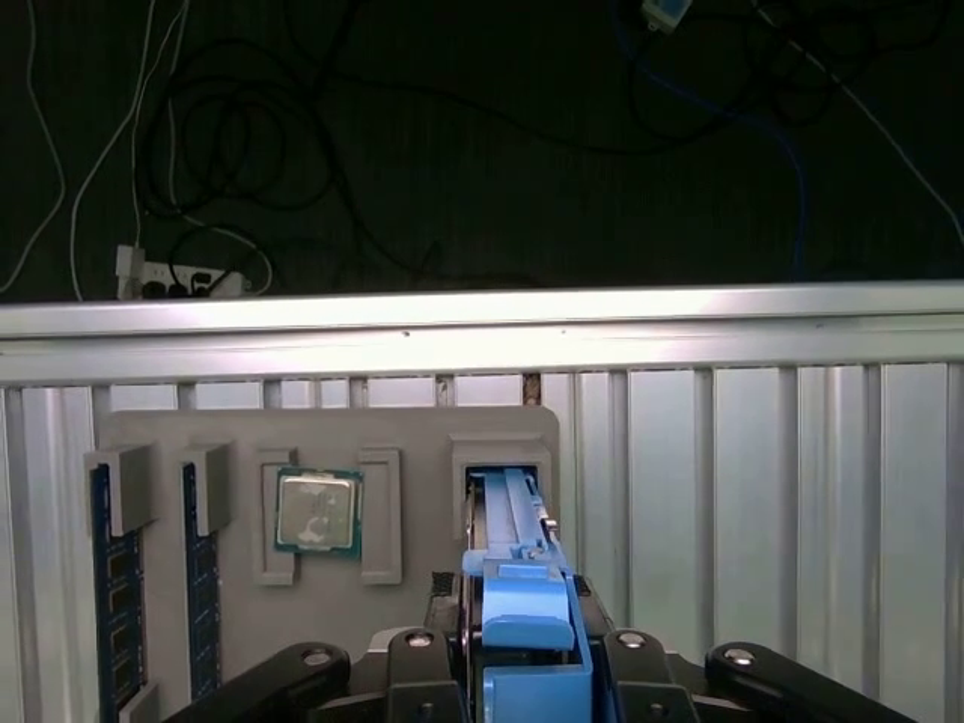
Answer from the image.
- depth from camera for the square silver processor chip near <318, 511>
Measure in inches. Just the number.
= 10.1
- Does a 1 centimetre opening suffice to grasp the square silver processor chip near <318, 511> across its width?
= no
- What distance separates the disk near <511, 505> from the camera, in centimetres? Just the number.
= 19.5
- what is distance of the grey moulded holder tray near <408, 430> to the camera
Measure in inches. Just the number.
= 10.5
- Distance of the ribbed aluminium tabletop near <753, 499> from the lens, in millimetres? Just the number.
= 280
